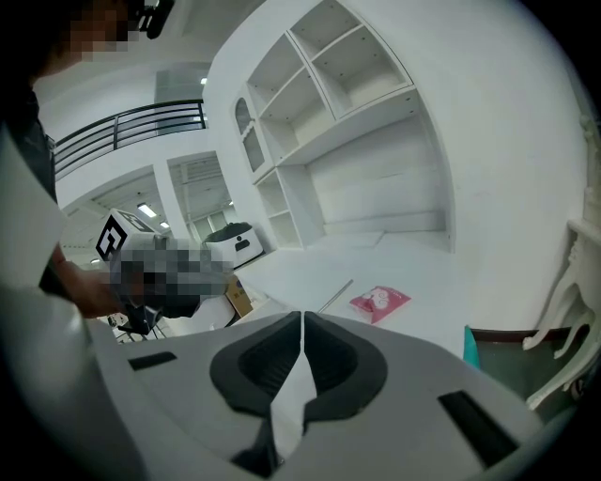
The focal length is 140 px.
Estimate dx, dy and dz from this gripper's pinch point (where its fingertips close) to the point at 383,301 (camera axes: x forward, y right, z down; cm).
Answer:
(15.4, 17.8, 7.4)

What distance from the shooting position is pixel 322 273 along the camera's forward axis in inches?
20.09

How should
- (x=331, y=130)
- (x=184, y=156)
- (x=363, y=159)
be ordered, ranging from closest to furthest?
(x=331, y=130) < (x=363, y=159) < (x=184, y=156)

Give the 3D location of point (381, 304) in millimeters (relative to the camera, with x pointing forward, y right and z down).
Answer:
(255, 164, 132)

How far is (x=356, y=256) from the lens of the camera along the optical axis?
55.3cm

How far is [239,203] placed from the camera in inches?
74.27

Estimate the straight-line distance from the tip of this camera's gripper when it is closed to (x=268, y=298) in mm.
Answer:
504

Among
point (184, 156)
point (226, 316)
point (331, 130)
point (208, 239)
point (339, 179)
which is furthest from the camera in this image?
point (184, 156)

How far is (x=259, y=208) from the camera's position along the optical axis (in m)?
1.537

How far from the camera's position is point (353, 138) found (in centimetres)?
59.5

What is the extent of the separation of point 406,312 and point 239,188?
6.535 feet

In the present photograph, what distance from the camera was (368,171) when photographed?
63.5cm

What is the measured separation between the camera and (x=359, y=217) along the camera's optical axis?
2.541 feet

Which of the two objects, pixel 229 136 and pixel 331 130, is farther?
pixel 229 136

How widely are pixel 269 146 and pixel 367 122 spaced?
51.9 cm

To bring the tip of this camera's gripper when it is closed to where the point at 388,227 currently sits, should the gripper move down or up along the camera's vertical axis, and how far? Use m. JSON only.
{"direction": "up", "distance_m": 0.120}

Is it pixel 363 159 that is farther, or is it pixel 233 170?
pixel 233 170

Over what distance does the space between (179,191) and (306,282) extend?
4033 mm

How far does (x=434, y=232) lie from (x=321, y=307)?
584 millimetres

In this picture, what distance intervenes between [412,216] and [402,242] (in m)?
0.158

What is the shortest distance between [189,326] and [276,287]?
105.3 centimetres

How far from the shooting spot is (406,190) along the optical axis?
54.4 centimetres

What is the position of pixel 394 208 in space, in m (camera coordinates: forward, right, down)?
(0.612, 0.453, -0.161)

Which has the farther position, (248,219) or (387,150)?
(248,219)

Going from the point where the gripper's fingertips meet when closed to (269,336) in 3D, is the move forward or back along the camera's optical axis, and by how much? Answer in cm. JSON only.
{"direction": "back", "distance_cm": 3.6}

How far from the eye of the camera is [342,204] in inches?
32.27

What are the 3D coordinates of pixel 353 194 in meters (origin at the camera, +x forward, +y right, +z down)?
(0.745, 0.287, -0.257)
